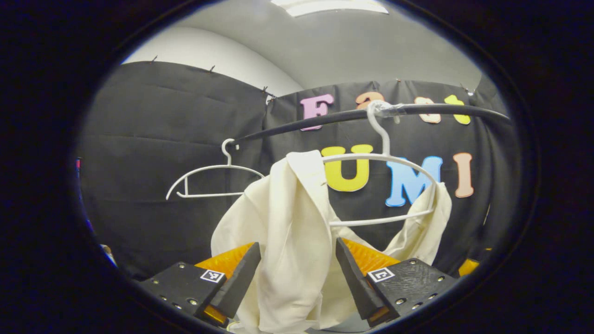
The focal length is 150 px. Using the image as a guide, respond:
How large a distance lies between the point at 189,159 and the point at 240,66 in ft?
5.115

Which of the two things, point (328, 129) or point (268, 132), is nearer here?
point (268, 132)

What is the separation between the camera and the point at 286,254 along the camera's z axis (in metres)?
0.123

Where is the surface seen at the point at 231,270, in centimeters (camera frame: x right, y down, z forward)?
(-4.8, 8.4, 7.7)

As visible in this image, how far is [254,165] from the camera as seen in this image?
1157 mm

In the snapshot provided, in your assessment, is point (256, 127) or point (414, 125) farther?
point (256, 127)

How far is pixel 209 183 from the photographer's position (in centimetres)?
87.5

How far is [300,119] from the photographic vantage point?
1.114m

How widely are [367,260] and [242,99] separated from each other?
56.35 inches

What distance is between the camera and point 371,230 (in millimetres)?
703

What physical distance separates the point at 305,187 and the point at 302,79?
9.571 ft

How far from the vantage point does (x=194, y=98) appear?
31.41 inches

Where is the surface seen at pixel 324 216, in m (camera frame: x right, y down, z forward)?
(0.025, 0.049, 0.125)

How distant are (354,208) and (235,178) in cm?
85.4

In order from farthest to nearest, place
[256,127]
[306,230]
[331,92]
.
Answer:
[256,127] > [331,92] > [306,230]

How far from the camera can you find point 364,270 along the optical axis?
2.88 inches

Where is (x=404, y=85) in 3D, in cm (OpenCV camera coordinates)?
(62.4, -55.0, 55.1)

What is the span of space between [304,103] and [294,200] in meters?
1.167

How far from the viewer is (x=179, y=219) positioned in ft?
2.187

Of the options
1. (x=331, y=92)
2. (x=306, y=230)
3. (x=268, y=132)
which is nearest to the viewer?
(x=306, y=230)

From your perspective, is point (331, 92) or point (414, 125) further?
point (331, 92)

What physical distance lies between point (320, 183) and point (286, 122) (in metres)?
1.142

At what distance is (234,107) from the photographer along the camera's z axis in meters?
1.073
